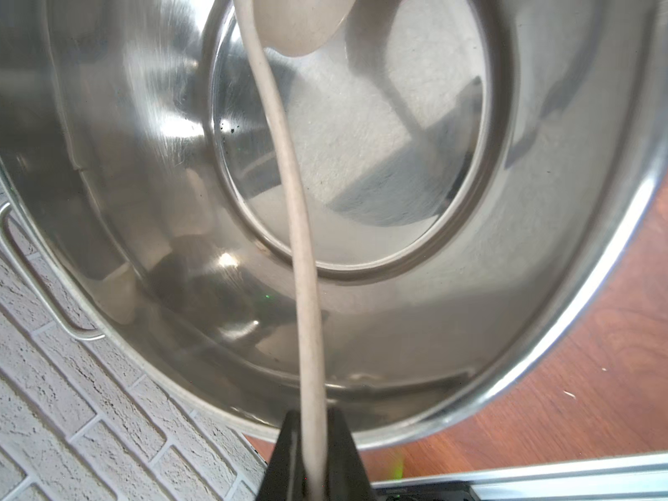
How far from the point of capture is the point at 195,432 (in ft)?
1.654

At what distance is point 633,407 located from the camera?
244 millimetres

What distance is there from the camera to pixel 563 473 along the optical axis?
11.46 inches

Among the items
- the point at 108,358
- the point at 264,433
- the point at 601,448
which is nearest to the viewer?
the point at 264,433

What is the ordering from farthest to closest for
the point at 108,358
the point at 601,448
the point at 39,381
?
the point at 108,358 → the point at 39,381 → the point at 601,448

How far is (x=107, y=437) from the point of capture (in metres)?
0.413

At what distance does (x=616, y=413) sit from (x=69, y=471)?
64.6cm

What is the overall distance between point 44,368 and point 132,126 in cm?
44.3

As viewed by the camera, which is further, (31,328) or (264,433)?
(31,328)

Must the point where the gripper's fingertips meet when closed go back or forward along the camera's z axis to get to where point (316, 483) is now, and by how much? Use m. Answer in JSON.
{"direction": "back", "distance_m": 0.029}

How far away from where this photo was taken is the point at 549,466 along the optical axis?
0.963 ft

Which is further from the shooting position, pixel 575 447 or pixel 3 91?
pixel 575 447

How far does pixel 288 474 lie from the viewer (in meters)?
0.064

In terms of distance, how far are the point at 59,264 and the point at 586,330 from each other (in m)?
0.374

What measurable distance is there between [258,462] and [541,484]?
48.8cm

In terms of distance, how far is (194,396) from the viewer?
0.153 m

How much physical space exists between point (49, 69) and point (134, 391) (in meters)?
0.490

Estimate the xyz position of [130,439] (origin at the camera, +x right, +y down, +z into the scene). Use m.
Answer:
(-0.334, 0.290, 0.432)

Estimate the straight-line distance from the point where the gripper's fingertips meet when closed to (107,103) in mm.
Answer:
221

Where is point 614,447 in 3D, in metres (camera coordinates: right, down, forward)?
(0.250, 0.165, 0.263)

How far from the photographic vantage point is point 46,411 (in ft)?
1.235

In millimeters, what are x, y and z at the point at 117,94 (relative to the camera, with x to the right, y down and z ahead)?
(-146, -98, 181)

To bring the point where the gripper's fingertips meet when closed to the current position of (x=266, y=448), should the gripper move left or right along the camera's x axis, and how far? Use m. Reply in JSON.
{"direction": "left", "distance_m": 0.115}

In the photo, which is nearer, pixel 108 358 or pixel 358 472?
pixel 358 472

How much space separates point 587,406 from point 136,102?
0.430 metres

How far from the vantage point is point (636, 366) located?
232 millimetres

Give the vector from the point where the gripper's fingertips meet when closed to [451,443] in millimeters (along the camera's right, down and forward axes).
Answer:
(140, 156, 234)
